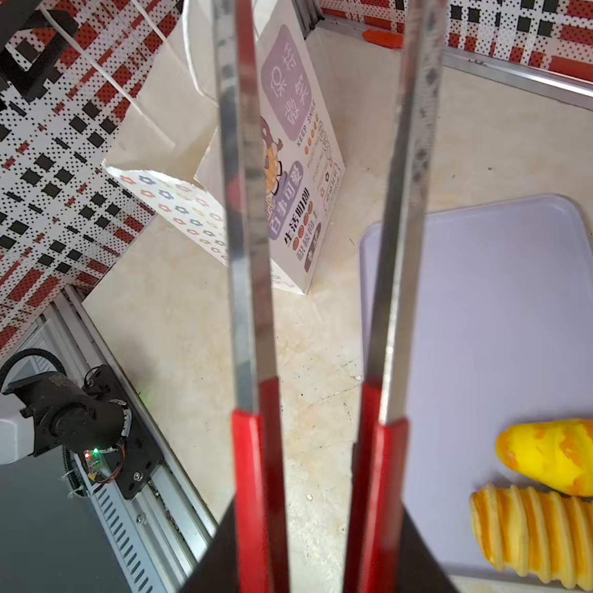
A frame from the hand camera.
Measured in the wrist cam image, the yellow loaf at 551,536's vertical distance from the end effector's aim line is 23.5 cm down.
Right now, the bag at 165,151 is 35.9 cm from the gripper tips.
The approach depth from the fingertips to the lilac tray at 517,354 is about 24.7 cm.
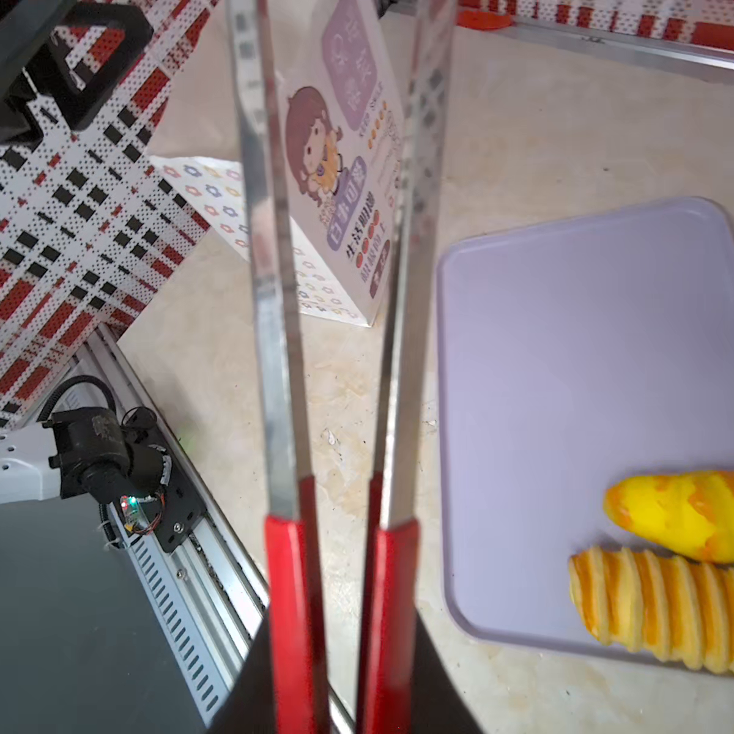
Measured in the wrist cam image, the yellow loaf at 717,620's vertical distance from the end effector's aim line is 18.5 cm down.
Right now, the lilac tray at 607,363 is 39.1 cm from the gripper tips.
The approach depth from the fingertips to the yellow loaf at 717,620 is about 10.8 cm.
